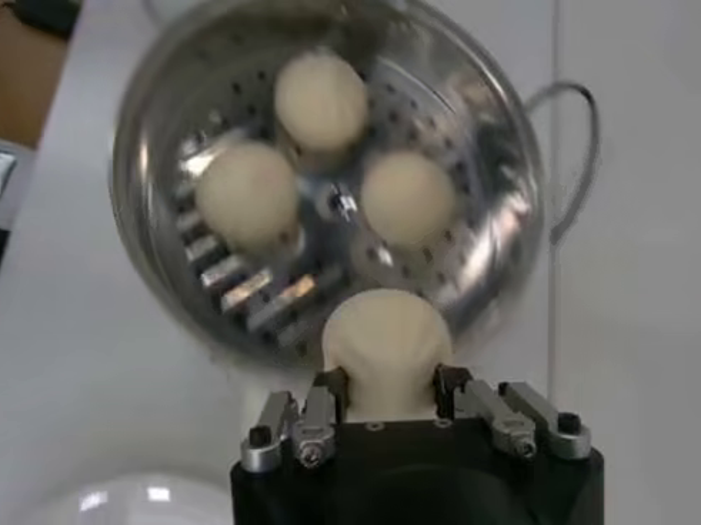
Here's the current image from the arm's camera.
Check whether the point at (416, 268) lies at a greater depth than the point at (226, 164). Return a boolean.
true
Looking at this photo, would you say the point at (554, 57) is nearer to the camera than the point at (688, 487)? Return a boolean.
false
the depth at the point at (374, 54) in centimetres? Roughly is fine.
40
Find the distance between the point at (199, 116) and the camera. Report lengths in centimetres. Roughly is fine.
38
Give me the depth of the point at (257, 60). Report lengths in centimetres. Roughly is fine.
40
